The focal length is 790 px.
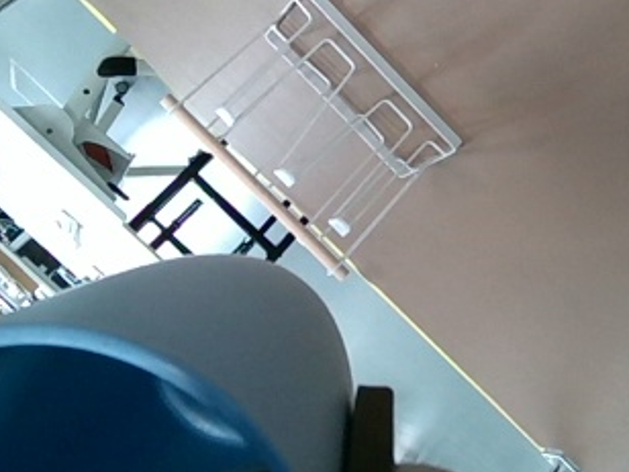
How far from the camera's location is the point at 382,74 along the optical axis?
784 millimetres

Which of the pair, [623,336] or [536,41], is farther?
[623,336]

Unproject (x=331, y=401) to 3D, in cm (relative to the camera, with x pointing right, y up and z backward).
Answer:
(0.3, -2.9, -14.5)

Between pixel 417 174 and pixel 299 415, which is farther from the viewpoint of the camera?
pixel 417 174

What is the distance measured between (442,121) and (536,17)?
0.21 metres

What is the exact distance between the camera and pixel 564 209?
770mm

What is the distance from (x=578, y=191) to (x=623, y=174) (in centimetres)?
6.6

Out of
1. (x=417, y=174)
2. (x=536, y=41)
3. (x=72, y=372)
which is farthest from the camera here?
(x=417, y=174)

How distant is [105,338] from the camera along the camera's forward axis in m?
0.12

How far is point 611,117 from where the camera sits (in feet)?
2.05

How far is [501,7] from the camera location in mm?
617

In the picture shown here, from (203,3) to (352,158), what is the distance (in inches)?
10.64

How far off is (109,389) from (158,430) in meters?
0.02

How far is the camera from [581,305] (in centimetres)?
89.1

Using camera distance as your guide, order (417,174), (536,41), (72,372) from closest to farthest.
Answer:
(72,372) < (536,41) < (417,174)

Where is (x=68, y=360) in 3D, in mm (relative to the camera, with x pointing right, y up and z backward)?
(-54, -27, -187)

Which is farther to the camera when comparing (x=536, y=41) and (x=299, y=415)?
(x=536, y=41)

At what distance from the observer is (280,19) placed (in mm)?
827

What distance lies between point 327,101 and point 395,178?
0.386 feet

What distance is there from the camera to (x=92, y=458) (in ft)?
0.64

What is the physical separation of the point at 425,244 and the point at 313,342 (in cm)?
89.7

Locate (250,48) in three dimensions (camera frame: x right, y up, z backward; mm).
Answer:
(-70, 207, -865)

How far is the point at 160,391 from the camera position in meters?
0.21
